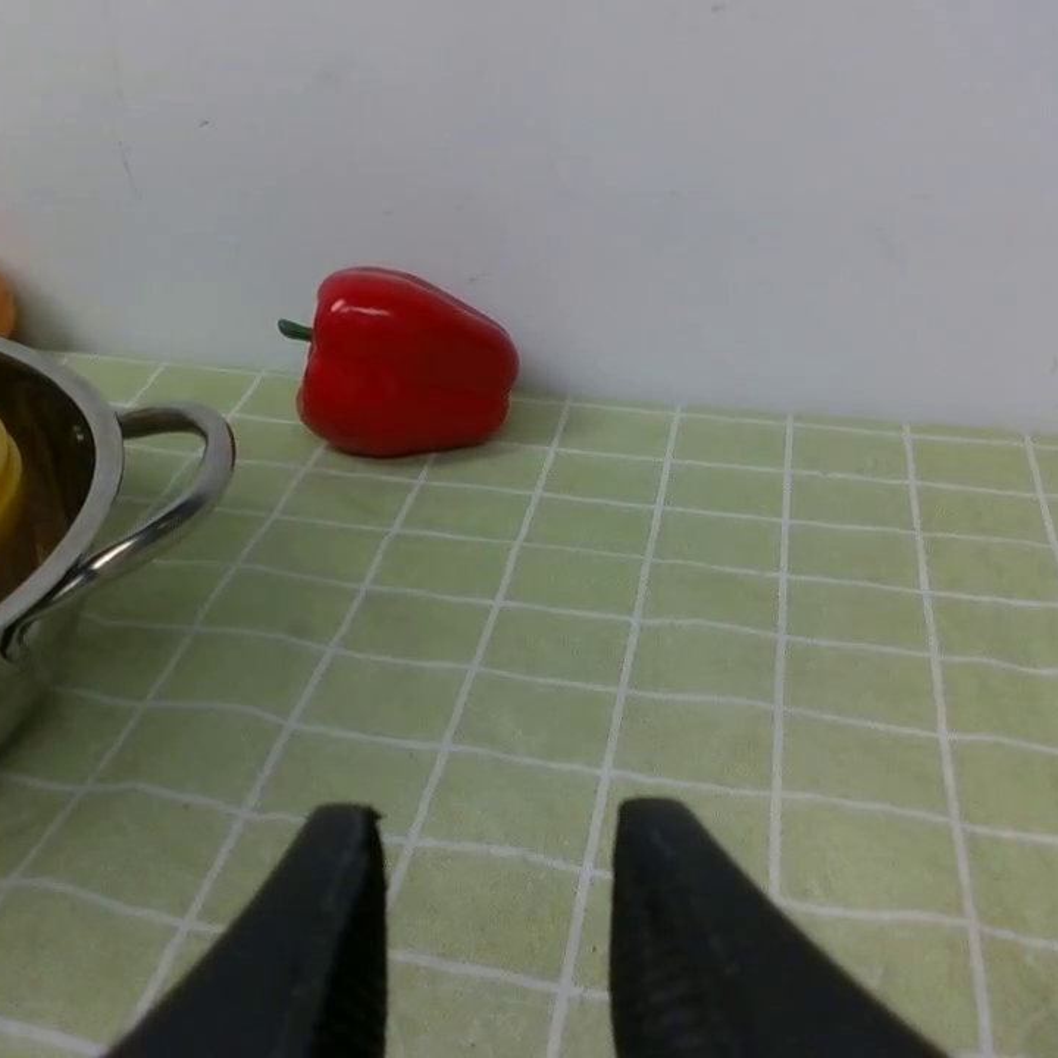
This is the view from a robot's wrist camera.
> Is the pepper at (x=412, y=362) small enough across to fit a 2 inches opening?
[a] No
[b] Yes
a
